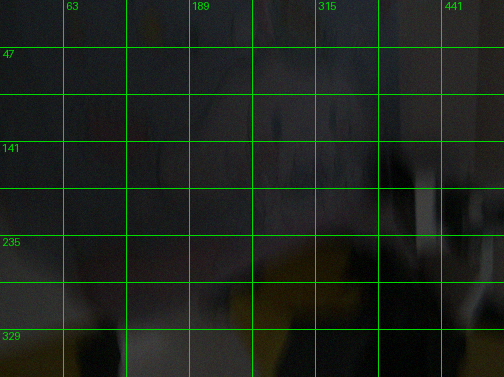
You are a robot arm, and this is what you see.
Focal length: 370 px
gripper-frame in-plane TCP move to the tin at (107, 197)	Left by 0.04 m, then up by 0.04 m.
